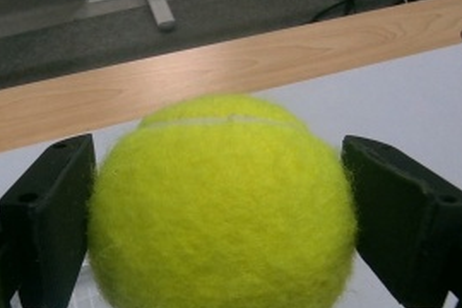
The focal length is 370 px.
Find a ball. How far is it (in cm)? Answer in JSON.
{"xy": [219, 233], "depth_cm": 8.2}
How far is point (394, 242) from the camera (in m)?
0.09
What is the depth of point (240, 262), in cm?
8.2
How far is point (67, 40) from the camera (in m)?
1.43
